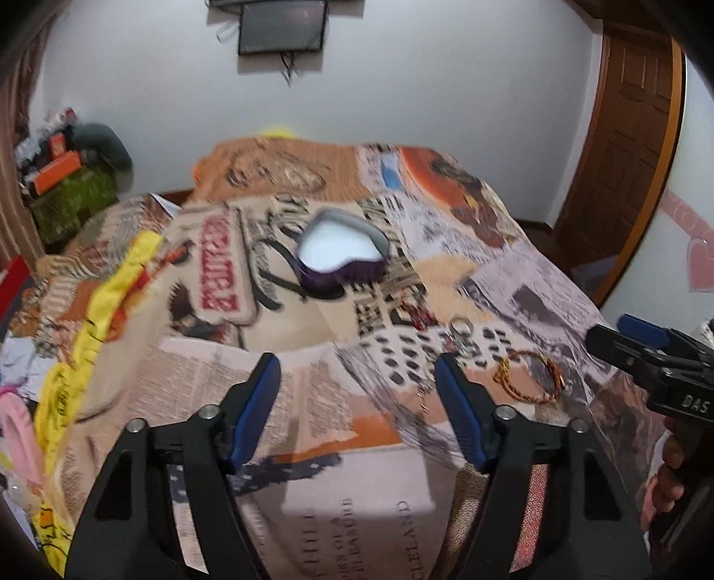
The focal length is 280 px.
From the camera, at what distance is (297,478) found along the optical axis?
11.9 centimetres

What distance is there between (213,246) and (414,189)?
526mm

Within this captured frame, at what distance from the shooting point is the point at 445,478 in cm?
11.3

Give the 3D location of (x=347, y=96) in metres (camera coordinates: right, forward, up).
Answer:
(-0.053, 1.141, 0.962)

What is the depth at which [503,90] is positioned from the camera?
3.796ft

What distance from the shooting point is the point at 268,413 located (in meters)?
0.09

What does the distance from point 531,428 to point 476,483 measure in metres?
0.08

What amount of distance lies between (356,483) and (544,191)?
7.629 ft

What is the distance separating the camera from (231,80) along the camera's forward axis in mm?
953

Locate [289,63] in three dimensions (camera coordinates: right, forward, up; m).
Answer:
(-0.330, 0.965, 1.080)

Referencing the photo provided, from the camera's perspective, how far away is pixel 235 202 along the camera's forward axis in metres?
0.45

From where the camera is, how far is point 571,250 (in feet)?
5.33

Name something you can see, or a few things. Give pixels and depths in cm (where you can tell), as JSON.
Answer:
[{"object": "heart-shaped jewelry box", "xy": [342, 247], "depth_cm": 29.4}, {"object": "wooden door", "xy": [624, 146]}, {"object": "newspaper-print blanket", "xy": [349, 503], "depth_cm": 10.4}]

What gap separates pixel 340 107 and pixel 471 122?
0.77 metres

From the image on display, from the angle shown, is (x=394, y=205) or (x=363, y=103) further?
(x=363, y=103)

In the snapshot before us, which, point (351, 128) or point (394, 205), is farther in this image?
point (351, 128)

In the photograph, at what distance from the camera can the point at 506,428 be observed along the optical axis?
0.211ft

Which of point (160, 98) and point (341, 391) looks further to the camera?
point (160, 98)
